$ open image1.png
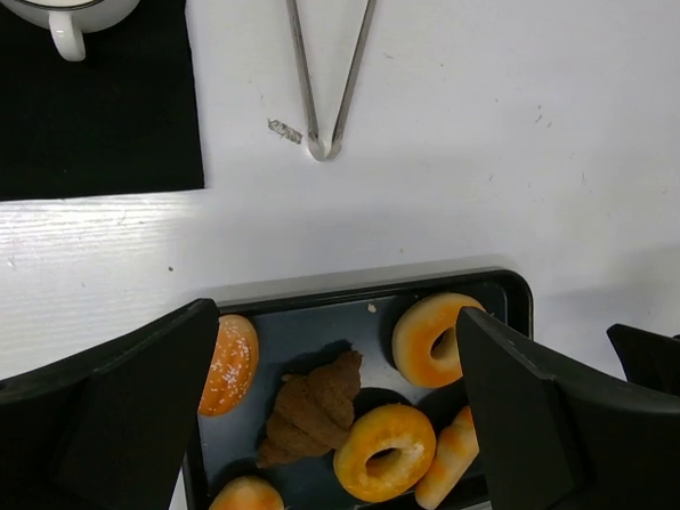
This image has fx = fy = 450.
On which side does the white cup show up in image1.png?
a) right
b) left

b

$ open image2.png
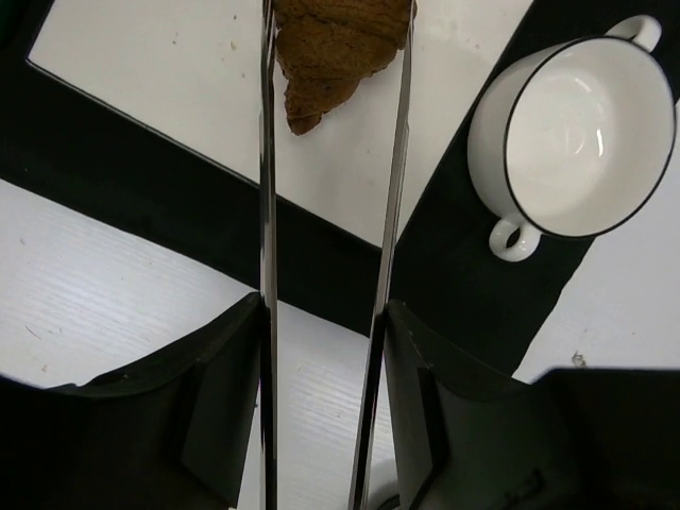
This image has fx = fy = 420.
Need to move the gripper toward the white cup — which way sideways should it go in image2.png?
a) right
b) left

a

